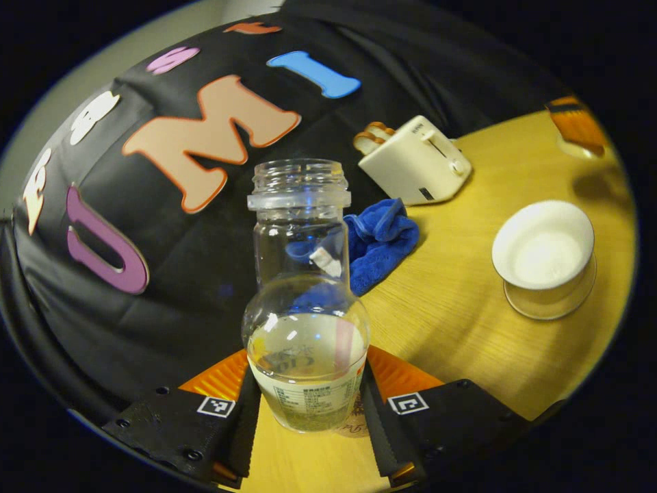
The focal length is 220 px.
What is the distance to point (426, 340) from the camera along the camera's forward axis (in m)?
0.177

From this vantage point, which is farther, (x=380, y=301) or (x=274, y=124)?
(x=274, y=124)

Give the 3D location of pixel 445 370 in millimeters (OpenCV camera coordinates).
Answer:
(99, 112, 133)

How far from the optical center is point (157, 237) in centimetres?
38.0

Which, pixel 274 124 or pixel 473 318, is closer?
pixel 473 318

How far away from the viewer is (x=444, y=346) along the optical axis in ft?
0.512

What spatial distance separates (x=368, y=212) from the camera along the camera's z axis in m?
0.360

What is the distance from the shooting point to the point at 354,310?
90 mm

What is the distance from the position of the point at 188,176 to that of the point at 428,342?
521mm

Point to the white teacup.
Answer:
[545, 249]

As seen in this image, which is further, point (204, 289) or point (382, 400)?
point (204, 289)

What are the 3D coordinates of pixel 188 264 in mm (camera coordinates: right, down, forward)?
(-309, 44, 412)

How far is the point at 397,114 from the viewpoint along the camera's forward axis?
0.513m

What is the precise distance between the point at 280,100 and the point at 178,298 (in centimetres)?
60.4

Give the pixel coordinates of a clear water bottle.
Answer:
[301, 226]

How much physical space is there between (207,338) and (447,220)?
1.984 ft

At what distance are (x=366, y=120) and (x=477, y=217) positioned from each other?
1.357ft

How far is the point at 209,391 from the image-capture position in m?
0.067

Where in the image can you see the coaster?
(356,426)

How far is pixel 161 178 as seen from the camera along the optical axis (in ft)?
1.180
